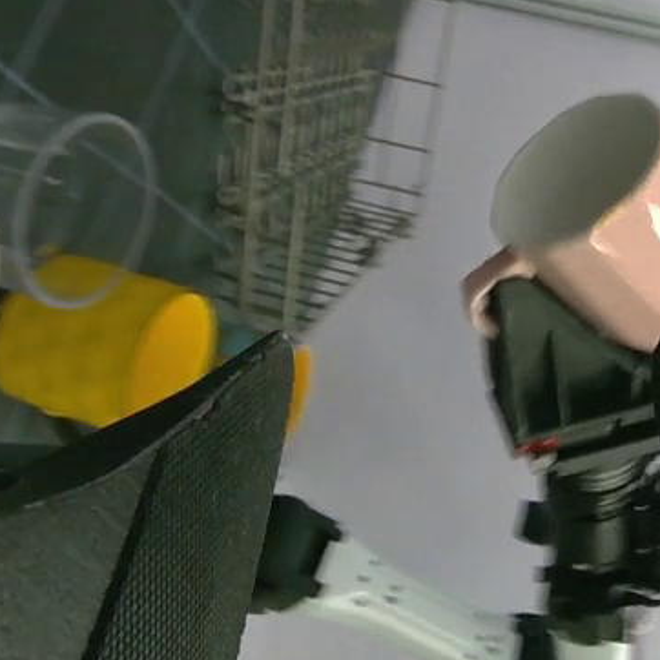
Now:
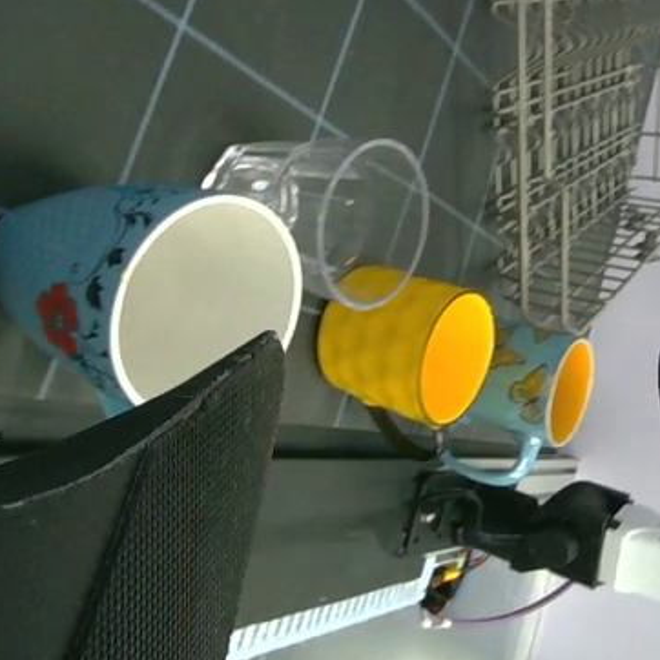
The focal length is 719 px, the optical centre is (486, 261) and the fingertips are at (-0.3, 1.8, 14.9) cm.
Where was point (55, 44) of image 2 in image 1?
out of view
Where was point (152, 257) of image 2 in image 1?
out of view
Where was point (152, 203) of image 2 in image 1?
out of view
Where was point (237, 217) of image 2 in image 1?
out of view
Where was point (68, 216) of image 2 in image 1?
out of view
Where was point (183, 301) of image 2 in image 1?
out of view
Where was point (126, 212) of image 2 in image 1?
out of view
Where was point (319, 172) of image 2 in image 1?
[19, 142]
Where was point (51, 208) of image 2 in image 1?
out of view
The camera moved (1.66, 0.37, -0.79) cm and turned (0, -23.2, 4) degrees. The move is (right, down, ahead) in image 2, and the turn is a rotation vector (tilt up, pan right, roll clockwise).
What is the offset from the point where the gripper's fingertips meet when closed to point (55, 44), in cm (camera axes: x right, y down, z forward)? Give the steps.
Match in image 1: out of view, so can't triangulate
Estimated depth ≈ 28.6 cm
Right of the camera ≈ -17.4 cm
Down from the camera ≈ -8.7 cm
From the fingertips = (right, down, depth) - fingertips = (-17.4, -8.7, 28.6) - (-0.3, 1.8, 14.9) = (-17.1, -10.5, 13.7) cm
Between the fingers? no
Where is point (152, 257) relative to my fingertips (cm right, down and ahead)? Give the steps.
Match in image 1: out of view, so can't triangulate
Estimated depth ≈ 26.6 cm
Right of the camera ≈ -12.5 cm
Down from the camera ≈ -0.1 cm
From the fingertips = (right, down, depth) - fingertips = (-12.5, -0.1, 26.6) - (-0.3, 1.8, 14.9) = (-12.2, -1.9, 11.7) cm
Between the fingers? no
